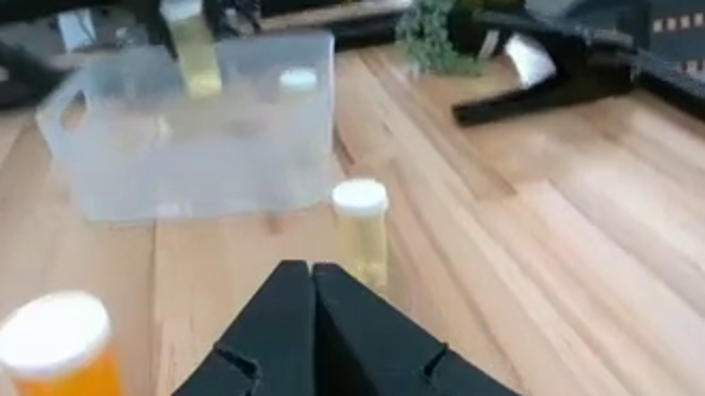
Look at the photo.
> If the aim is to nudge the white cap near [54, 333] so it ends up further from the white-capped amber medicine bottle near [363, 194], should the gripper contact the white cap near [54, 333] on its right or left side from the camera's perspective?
right
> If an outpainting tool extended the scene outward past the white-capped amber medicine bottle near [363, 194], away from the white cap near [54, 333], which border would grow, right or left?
right
